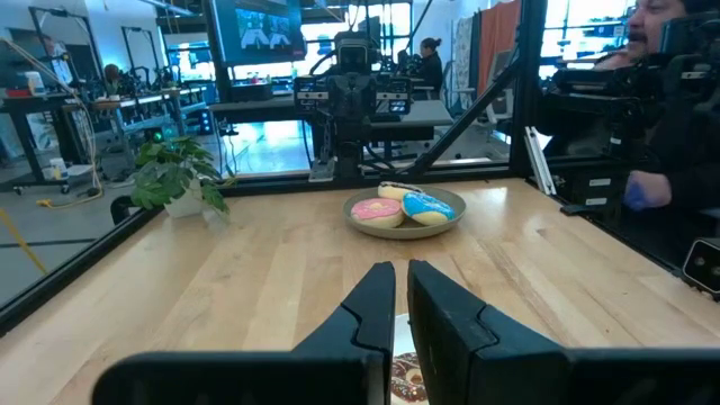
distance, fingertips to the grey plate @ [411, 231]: 41.1 centimeters.
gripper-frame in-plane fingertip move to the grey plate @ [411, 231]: Right by 5.7 centimeters, down by 15.4 centimeters.
